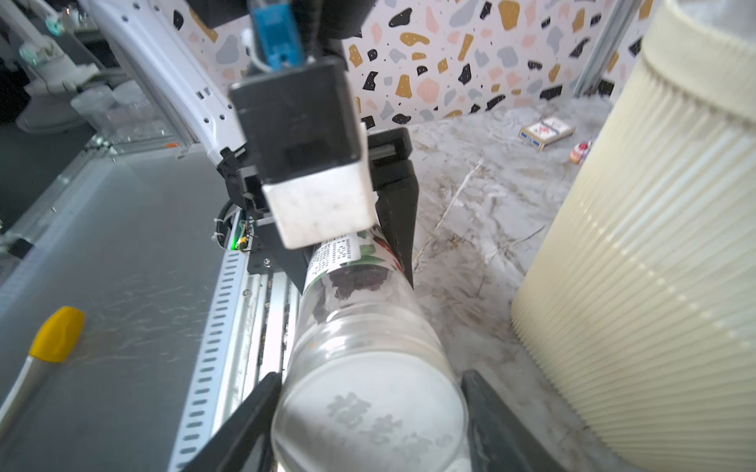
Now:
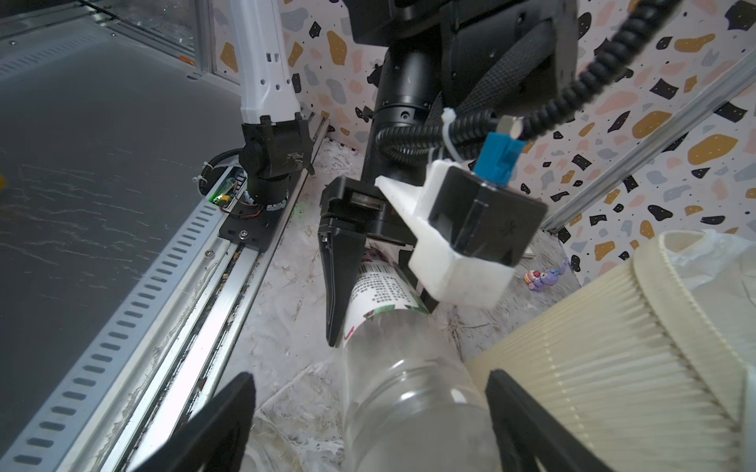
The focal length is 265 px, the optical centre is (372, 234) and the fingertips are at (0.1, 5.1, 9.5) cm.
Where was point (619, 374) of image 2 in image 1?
[679, 195]
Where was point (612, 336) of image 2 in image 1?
[651, 155]
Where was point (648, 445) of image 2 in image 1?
[753, 261]
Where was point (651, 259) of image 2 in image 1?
[659, 27]
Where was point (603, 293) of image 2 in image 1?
[621, 112]
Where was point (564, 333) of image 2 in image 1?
[598, 187]
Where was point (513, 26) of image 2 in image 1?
out of view
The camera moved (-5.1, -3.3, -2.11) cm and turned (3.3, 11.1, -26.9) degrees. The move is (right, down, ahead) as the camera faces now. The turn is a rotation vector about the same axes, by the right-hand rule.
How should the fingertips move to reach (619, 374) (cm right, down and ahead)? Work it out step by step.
Same point in image 1: (679, 195)
Lens distortion: small
Corrected for the turn = (679, 195) rotated by (-3.3, -11.1, 26.9) degrees = (567, 324)
Disparity in x = 567 − 619 = -52 px
Pixels from centre = 567 − 372 = 195 px
Depth = (focal length × move right − pixels from centre × move ahead) ÷ disparity = (265 × (-5.1) − 195 × (-2.11)) ÷ (-52) = (-1351.5 − (-411.45)) ÷ (-52) = -940.05 ÷ (-52) = 18.1 cm
Right of the camera ≈ 17.0 cm
Down from the camera ≈ 9.0 cm
Offset = (right, down, depth) − fingertips = (17.0, 9.0, 18.1) − (0.1, 5.1, 9.5) = (16.9, 3.9, 8.6) cm
Between the fingers? no
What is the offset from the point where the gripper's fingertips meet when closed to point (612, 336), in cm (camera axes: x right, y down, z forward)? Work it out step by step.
Same point in image 1: (651, 155)
Lens distortion: small, but non-square pixels can throw off triangulation
Depth by eye ≈ 18.2 cm
Right of the camera ≈ 16.5 cm
Down from the camera ≈ 6.6 cm
Offset = (right, down, depth) − fingertips = (16.5, 6.6, 18.2) − (0.1, 5.1, 9.5) = (16.4, 1.5, 8.7) cm
Between the fingers? no
